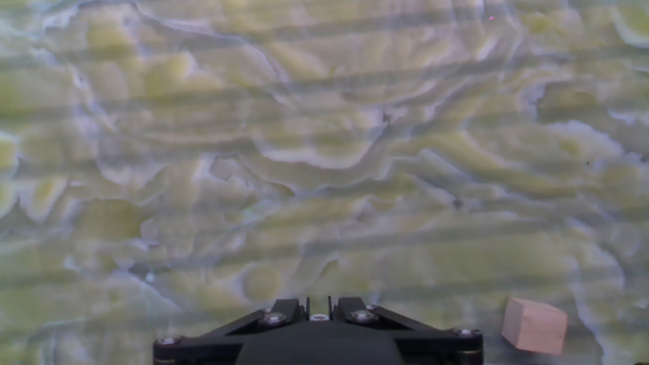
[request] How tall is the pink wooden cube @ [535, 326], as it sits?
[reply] About 2.9 centimeters
